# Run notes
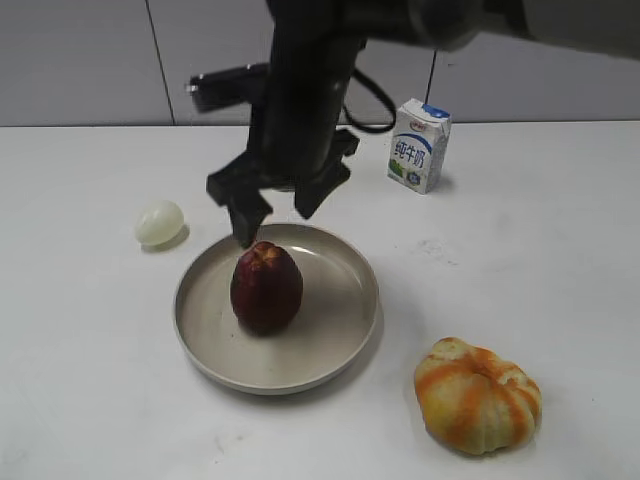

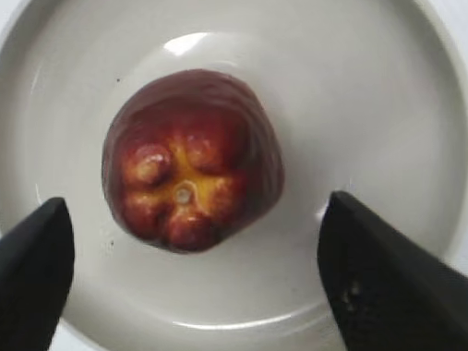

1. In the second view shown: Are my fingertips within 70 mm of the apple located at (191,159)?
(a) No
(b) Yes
(b)
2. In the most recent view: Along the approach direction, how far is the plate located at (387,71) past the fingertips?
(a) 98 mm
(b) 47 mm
(a)
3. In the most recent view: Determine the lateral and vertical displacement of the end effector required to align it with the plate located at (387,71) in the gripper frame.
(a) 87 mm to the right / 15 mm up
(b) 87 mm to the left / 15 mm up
(a)
